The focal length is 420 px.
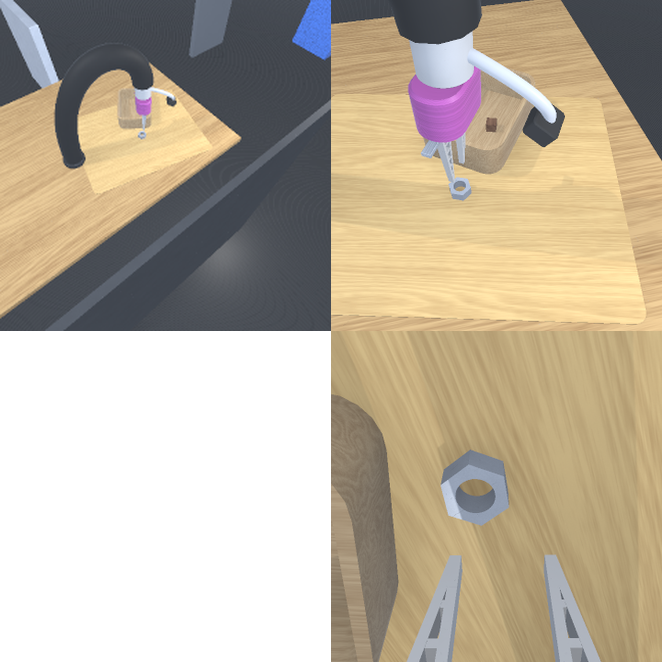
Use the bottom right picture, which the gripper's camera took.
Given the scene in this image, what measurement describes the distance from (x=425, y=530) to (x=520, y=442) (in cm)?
7.7

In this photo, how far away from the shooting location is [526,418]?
0.212m

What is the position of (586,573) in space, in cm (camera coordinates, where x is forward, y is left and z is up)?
(26.7, -5.6, -4.8)

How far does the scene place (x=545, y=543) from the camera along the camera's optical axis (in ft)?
0.834

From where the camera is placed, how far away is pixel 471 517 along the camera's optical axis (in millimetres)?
223

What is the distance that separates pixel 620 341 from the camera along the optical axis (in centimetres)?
19.3

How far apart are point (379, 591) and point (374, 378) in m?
0.106

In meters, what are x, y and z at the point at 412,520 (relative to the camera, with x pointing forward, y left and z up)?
(0.244, 0.048, -0.014)

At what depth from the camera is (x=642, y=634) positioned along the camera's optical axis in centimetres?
29.7

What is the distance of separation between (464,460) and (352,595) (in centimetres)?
8.3

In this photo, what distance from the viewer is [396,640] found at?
0.977 ft

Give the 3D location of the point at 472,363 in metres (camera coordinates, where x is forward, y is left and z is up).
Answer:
(0.198, 0.011, 0.062)

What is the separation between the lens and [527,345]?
19.4 centimetres

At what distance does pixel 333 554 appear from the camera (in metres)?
0.253

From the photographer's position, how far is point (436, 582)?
0.885 feet
